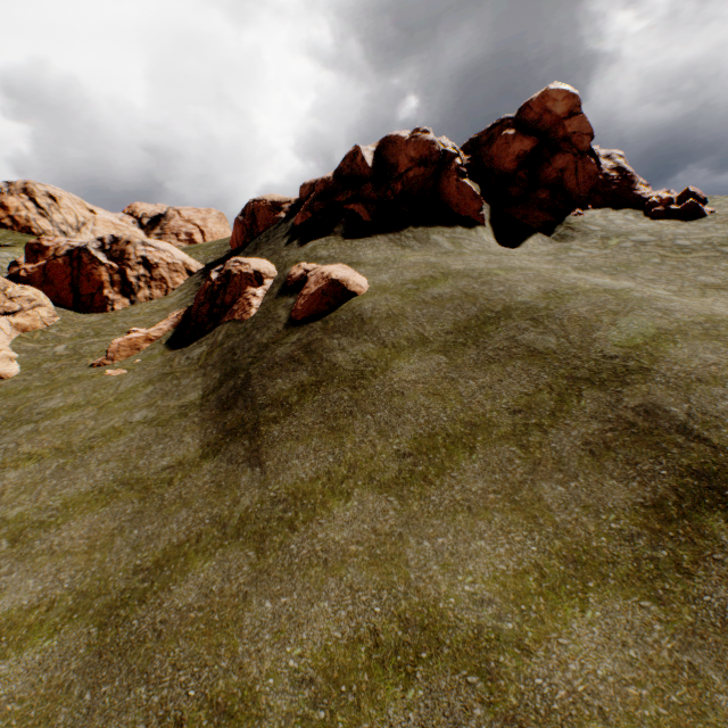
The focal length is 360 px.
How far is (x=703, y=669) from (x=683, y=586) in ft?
3.63

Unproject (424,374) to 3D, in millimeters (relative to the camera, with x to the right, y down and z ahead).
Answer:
(1732, 308, 10359)

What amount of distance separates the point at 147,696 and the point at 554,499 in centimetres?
770

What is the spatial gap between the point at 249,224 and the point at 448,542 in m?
29.0

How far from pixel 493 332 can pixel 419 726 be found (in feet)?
30.3

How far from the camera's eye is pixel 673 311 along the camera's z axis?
10.7m

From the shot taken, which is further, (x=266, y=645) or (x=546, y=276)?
(x=546, y=276)

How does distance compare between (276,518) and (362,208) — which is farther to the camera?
(362,208)

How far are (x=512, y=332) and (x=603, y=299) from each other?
3.34 m

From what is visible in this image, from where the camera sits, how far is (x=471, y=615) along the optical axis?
5.75m

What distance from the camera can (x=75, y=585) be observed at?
768cm

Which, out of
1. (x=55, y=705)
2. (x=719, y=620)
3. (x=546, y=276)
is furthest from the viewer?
(x=546, y=276)

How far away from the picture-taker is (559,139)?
23.7 meters

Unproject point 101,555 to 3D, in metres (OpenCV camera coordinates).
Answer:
(-5.89, 4.31, 8.18)

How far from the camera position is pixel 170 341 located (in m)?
18.8

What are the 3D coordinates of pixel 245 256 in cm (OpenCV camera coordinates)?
(-862, -780, 2641)

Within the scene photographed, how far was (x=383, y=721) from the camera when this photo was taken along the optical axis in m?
4.93

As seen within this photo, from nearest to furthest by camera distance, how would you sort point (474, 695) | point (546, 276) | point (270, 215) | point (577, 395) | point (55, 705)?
point (474, 695) → point (55, 705) → point (577, 395) → point (546, 276) → point (270, 215)

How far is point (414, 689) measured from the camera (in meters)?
5.14

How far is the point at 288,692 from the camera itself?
5.27 metres

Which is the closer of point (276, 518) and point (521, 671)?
point (521, 671)

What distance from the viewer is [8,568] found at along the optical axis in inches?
323

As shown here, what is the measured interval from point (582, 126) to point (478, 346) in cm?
2182
